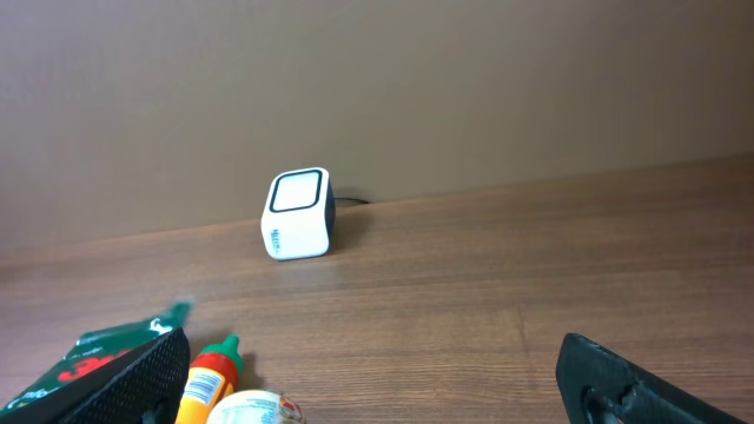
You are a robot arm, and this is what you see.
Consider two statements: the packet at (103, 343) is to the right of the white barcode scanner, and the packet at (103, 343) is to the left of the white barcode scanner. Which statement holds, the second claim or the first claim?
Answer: the second claim
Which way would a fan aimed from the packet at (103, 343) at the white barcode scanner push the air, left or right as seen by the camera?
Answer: right
